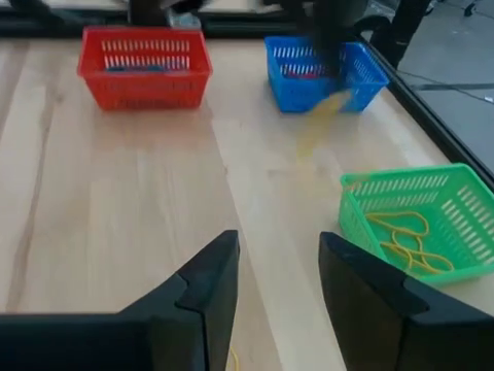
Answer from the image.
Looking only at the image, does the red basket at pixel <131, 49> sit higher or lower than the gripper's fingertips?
Higher.
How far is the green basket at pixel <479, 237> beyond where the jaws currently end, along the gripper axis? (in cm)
19.8
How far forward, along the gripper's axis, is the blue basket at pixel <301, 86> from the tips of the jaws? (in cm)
34.6
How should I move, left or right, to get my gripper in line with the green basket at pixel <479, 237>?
right
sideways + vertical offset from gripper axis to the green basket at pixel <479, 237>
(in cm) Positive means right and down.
[22.1, 10.8]
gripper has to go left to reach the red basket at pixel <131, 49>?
Yes.
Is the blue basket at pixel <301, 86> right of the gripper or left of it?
right
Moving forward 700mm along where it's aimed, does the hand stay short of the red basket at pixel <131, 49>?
No.
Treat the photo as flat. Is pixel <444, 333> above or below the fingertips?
Below.
